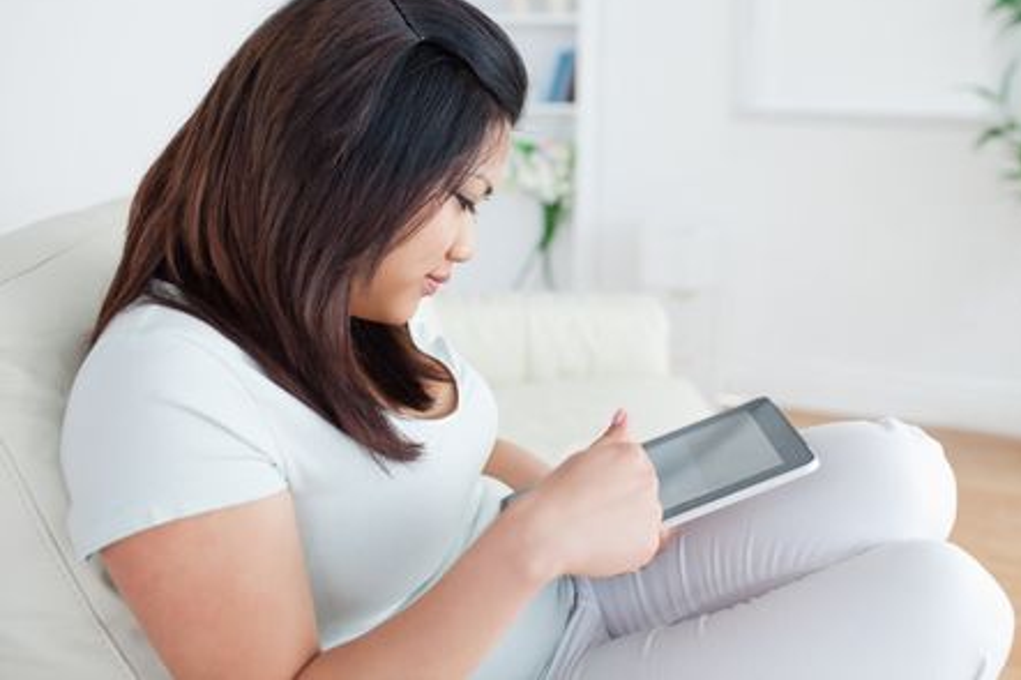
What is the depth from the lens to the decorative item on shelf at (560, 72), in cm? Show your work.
Edges: (564, 48), (560, 103)
True span across the view ≈ 16.0 cm
Span in the image = √((564 − 560)² + (103 − 48)²) = 55 px
Focal length ≈ 1200 px
Depth = focal length × true span / span in the image = 1200 × 16.0 / 55 = 349.1 cm
